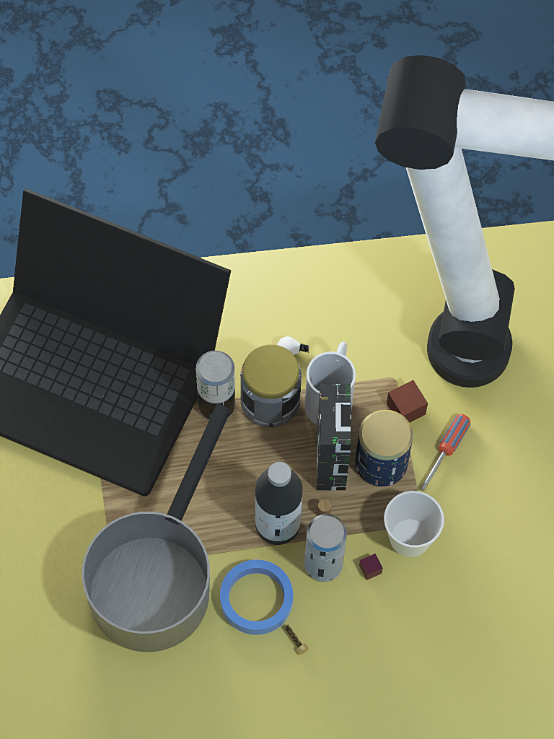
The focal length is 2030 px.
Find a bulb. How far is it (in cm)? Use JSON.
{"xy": [293, 345], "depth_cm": 290.5}
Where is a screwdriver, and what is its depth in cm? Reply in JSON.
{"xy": [449, 442], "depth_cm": 285.1}
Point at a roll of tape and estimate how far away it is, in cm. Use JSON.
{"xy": [256, 569], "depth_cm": 277.6}
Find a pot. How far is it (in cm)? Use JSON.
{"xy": [153, 566], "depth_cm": 278.9}
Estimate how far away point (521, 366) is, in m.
2.92
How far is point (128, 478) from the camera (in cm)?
283.4
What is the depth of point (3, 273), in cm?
370.7
